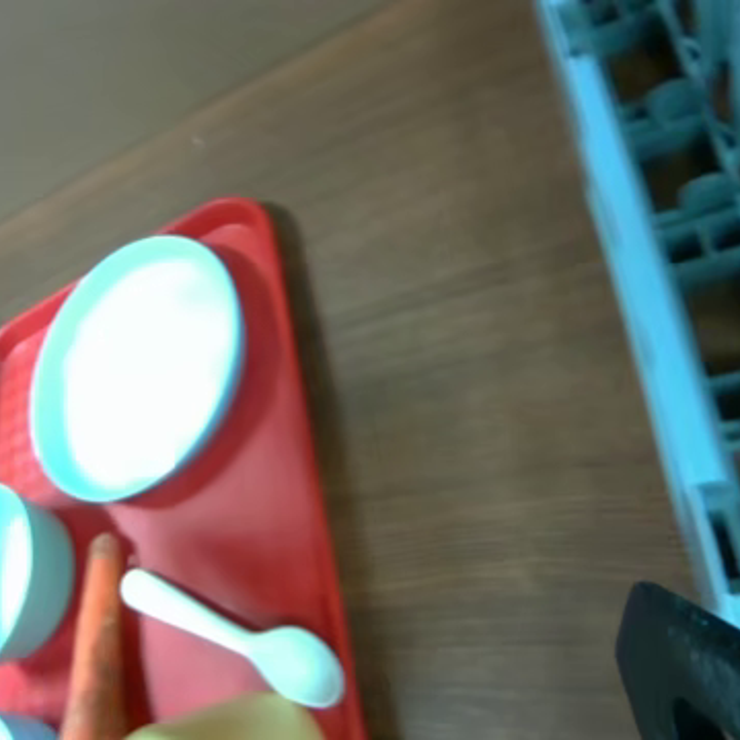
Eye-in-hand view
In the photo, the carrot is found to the left of the gripper.
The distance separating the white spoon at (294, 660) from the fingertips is 248 mm.
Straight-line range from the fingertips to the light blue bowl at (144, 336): 391 mm.
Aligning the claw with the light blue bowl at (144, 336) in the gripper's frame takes 111 mm to the left and 102 mm down.
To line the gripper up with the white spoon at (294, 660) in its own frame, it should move 3 mm to the left and 189 mm down.
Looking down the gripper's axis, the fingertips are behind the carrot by 175 mm.
